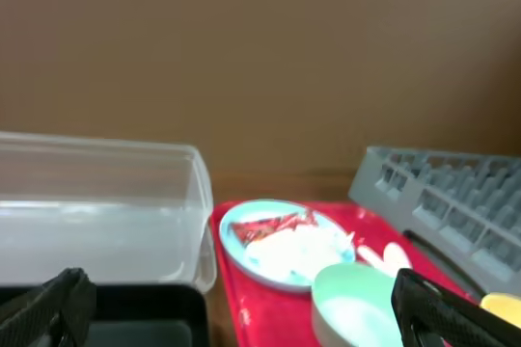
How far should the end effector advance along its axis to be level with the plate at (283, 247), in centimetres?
27.1 cm
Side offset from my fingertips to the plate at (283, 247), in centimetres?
right by 5.4 cm
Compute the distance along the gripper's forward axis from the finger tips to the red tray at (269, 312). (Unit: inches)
6.3 in
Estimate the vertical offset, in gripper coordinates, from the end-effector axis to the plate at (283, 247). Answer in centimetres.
down by 20.6 cm
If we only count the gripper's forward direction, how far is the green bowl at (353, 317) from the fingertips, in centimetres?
15.7 cm
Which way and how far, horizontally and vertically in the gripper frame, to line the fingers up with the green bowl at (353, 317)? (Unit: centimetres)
right by 11.6 cm, then down by 20.7 cm
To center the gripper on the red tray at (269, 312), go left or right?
right
